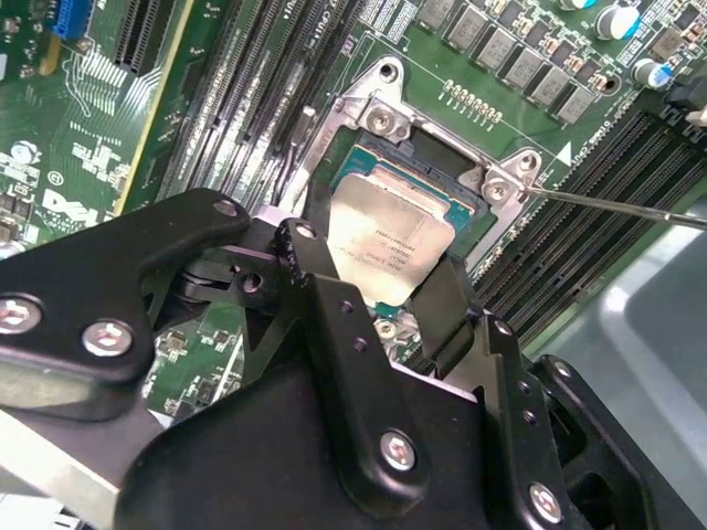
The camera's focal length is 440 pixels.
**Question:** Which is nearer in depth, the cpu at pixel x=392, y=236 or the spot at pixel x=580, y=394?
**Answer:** The spot at pixel x=580, y=394

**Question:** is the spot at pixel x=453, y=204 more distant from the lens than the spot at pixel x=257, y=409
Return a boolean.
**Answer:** True

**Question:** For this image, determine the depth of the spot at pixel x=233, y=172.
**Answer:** Around 15.0cm

